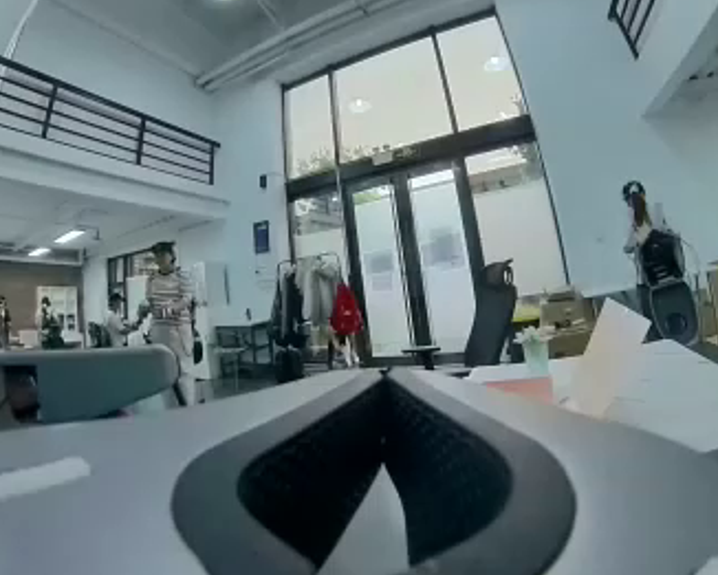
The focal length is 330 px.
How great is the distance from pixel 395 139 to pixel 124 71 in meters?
3.83

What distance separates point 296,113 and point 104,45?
2.90 m

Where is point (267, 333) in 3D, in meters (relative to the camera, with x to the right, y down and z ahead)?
(-1.197, 0.627, 4.430)

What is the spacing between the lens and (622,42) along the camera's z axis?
226.3cm

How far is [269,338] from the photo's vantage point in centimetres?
440.7

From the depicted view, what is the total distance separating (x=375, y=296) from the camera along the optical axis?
13.657ft

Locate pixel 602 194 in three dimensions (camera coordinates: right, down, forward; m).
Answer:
(2.384, -0.801, 2.675)

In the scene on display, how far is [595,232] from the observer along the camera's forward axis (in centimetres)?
275.6

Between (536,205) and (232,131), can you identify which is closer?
(536,205)

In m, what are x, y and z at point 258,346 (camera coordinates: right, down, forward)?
(-1.307, 0.802, 4.407)

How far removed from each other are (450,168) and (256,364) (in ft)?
11.42

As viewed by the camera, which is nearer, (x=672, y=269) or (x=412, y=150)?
(x=672, y=269)

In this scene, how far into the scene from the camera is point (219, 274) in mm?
4795

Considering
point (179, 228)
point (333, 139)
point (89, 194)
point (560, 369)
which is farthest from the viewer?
point (179, 228)

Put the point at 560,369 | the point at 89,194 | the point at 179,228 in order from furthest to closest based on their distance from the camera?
the point at 179,228, the point at 89,194, the point at 560,369

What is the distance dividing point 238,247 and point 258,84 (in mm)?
2583

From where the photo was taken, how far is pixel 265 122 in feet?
14.59

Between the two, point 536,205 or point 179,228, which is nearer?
point 536,205

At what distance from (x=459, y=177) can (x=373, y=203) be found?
1.14m

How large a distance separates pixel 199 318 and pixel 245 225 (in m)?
1.44

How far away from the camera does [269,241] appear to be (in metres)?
4.46

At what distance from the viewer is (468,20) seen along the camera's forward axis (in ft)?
10.70

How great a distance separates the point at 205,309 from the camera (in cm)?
458.8
